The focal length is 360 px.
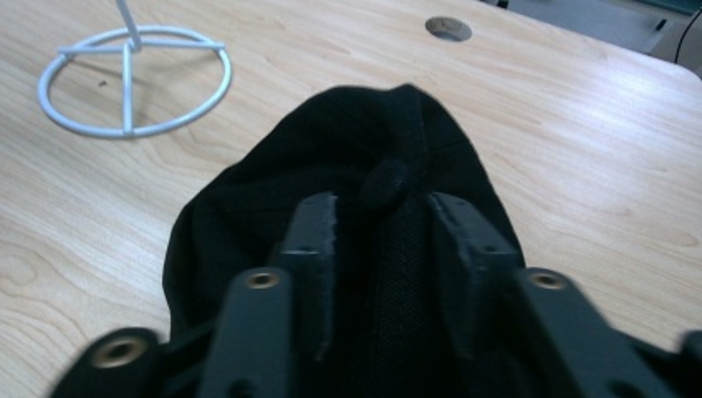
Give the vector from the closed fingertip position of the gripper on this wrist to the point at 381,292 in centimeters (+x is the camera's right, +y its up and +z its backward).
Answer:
(-0.1, -1.6, 2.0)

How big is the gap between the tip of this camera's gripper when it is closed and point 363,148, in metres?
0.044

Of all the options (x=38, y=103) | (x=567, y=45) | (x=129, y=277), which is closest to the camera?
(x=129, y=277)

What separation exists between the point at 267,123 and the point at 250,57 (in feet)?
0.277

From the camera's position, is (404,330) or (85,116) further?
(85,116)

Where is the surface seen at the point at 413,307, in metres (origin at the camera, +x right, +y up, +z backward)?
(0.016, -0.027, -0.091)

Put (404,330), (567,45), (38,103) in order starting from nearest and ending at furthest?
1. (404,330)
2. (38,103)
3. (567,45)

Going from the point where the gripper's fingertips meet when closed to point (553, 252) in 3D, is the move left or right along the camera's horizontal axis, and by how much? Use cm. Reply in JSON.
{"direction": "right", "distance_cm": 11.4}

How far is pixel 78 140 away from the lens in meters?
0.235

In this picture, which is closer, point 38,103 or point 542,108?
point 38,103

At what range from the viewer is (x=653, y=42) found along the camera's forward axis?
1.509 meters

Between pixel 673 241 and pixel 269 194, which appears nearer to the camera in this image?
pixel 269 194

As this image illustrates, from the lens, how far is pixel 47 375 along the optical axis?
0.156m

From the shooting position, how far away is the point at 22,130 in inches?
9.29

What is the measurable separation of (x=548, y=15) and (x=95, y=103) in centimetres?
183.9

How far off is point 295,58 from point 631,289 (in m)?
0.291

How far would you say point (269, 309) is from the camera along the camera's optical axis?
0.204 feet

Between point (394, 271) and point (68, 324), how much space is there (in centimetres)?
16.7

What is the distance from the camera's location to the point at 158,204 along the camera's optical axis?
0.212 m

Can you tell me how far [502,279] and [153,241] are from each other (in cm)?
18.7

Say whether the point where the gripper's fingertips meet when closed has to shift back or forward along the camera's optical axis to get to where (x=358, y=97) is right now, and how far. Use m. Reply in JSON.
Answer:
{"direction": "forward", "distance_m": 0.044}

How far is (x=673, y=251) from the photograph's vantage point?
225 millimetres

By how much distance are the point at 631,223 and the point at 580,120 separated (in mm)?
101

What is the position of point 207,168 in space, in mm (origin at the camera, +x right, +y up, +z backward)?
(-91, 20, -231)

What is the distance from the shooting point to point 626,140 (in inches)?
11.22

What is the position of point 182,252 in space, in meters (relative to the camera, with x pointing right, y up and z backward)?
(-0.077, -0.024, -0.165)

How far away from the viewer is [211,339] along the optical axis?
63 mm
